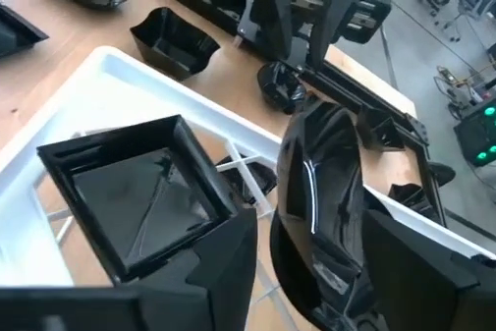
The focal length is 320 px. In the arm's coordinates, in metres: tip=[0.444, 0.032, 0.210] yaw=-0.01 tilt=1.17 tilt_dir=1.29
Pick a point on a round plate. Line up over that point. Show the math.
Round plate: pixel (321, 212)
Where the gripper would land: (300, 240)
Offset right in the picture ~ 0.006 m
Offset up in the picture ~ 0.010 m
Picture right, in the arm's axes = (cos(yaw), sin(yaw)) = (cos(-0.01), sin(-0.01)) = (1.000, -0.010)
Picture up, in the arm's axes = (-sin(yaw), cos(yaw)) = (0.010, 1.000)
Move = offset right * picture right + offset up * picture up = 0.006 * (1.000, -0.010) + 0.010 * (0.010, 1.000) = (0.006, 0.010) m
Target = tip + move = (0.444, 0.032) + (0.006, 0.010) = (0.450, 0.042) m
Length of the move = sqrt(0.006**2 + 0.010**2) = 0.012 m
Lined up before moving (within 0.02 m)? 0.012 < 0.02, so yes
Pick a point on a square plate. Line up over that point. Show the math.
Square plate: pixel (134, 200)
Where the gripper would land: (300, 240)
Offset right in the picture ~ -0.053 m
Offset up in the picture ~ 0.022 m
Picture right, in the arm's axes = (cos(yaw), sin(yaw)) = (cos(-0.01), sin(-0.01)) = (1.000, -0.010)
Picture up, in the arm's axes = (-sin(yaw), cos(yaw)) = (0.010, 1.000)
Move = offset right * picture right + offset up * picture up = -0.053 * (1.000, -0.010) + 0.022 * (0.010, 1.000) = (-0.053, 0.023) m
Target = tip + move = (0.444, 0.032) + (-0.053, 0.023) = (0.391, 0.055) m
Length of the move = sqrt((-0.053)**2 + 0.023**2) = 0.058 m
Lined up before moving (within 0.02 m)? 0.058 >= 0.02, so no
